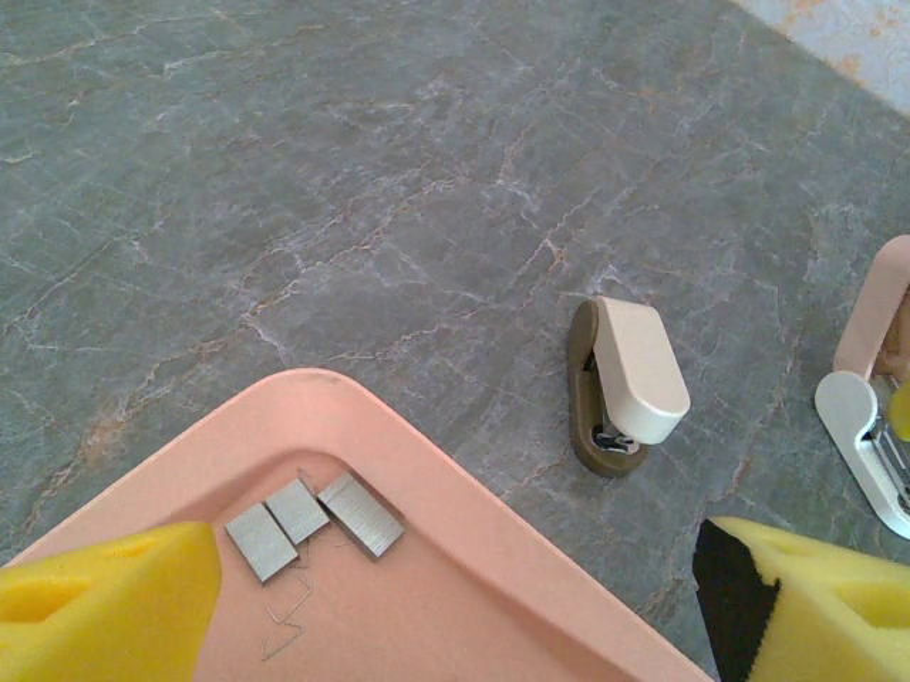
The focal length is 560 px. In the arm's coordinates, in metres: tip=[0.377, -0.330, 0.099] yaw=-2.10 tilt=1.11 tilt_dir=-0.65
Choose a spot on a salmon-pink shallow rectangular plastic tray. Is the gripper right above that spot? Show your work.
Salmon-pink shallow rectangular plastic tray: pixel (472, 597)
Where the gripper would land: (393, 634)
Offset right in the picture ~ 0.023 m
Offset up in the picture ~ 0.011 m
Picture right, in the arm's axes = (cos(yaw), sin(yaw)) = (cos(-2.10), sin(-2.10)) = (-0.505, -0.863)
Picture up, in the arm's axes = (-sin(yaw), cos(yaw)) = (0.863, -0.505)
Move = offset right * picture right + offset up * picture up = 0.023 * (-0.505, -0.863) + 0.011 * (0.863, -0.505) = (-0.002, -0.025) m
Goal = tip + move = (0.377, -0.330) + (-0.002, -0.025) = (0.375, -0.355) m
Distance to move = sqrt((-0.002)**2 + (-0.025)**2) = 0.025 m
Lined up (within 0.02 m)? 0.025 >= 0.02, so no
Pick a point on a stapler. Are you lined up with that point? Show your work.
Stapler: pixel (627, 387)
Where the gripper would land: (393, 634)
Offset right in the picture ~ 0.065 m
Offset up in the picture ~ 0.066 m
Picture right, in the arm's axes = (cos(yaw), sin(yaw)) = (cos(-2.10), sin(-2.10)) = (-0.505, -0.863)
Picture up, in the arm's axes = (-sin(yaw), cos(yaw)) = (0.863, -0.505)
Move = offset right * picture right + offset up * picture up = 0.065 * (-0.505, -0.863) + 0.066 * (0.863, -0.505) = (0.024, -0.089) m
Goal = tip + move = (0.377, -0.330) + (0.024, -0.089) = (0.401, -0.419) m
Distance to move = sqrt(0.024**2 + (-0.089)**2) = 0.092 m
Lined up (within 0.02 m)? 0.092 >= 0.02, so no
